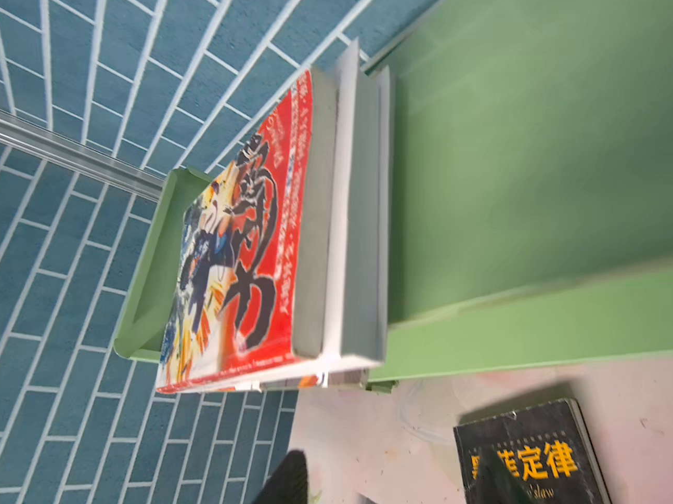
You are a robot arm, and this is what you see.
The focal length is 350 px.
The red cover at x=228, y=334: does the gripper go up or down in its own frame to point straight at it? down
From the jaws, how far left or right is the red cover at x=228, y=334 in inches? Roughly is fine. left by 3 inches
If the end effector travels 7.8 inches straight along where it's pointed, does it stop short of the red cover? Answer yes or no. no
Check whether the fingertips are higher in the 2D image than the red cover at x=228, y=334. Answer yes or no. no
